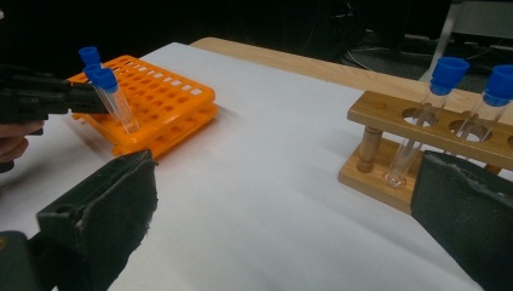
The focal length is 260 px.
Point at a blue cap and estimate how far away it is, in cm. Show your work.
Location: (451, 68)
Endpoints: (435, 68), (457, 82)
Apparent size = sqrt((457 - 435)^2 + (82 - 68)^2) = 26 px
True size: about 1.5 cm
Depth = focal length * true size / apparent size = 260 * 1.5 / 26 = 15.0 cm
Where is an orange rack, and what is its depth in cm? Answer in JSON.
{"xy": [173, 107], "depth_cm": 31.3}
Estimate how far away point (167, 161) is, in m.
0.310
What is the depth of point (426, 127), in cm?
17.5
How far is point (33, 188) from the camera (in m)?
0.304
